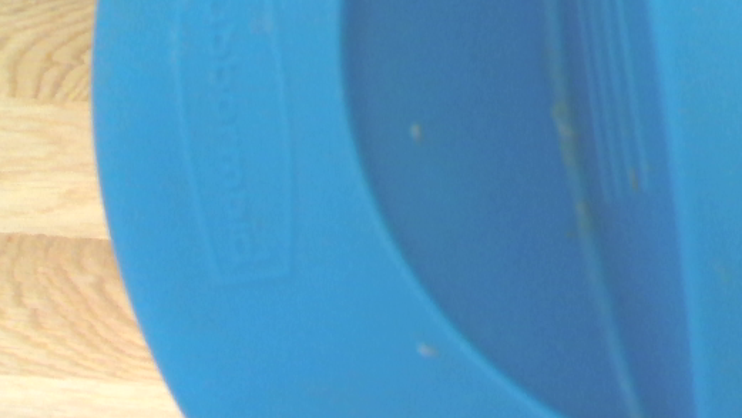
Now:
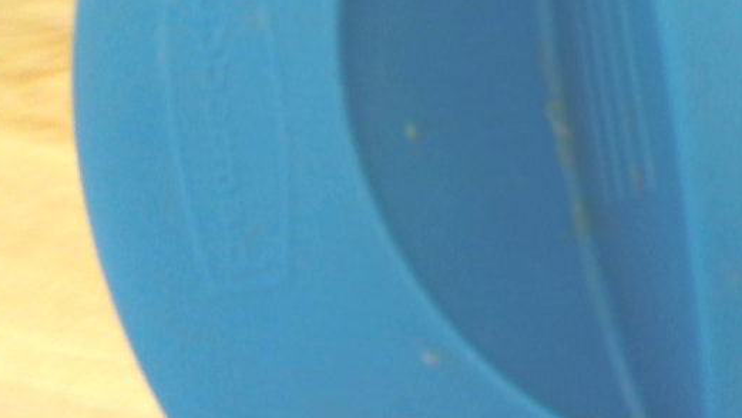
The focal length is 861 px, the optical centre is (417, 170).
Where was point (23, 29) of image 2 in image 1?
out of view
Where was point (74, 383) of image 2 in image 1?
out of view
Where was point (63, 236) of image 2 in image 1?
out of view
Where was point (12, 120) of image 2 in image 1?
out of view
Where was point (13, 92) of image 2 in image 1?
out of view
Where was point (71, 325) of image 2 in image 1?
out of view
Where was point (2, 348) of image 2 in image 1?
out of view
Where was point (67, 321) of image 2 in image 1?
out of view
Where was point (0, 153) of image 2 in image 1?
out of view
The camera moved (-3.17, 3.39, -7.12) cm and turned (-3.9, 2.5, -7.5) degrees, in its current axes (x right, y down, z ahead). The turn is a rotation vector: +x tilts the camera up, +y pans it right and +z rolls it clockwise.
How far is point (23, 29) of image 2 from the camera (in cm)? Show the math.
Match in image 1: out of view, so can't triangulate
Depth by eye: about 38.2 cm
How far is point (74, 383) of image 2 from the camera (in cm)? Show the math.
Match in image 1: out of view, so can't triangulate
Depth by eye: about 37.4 cm
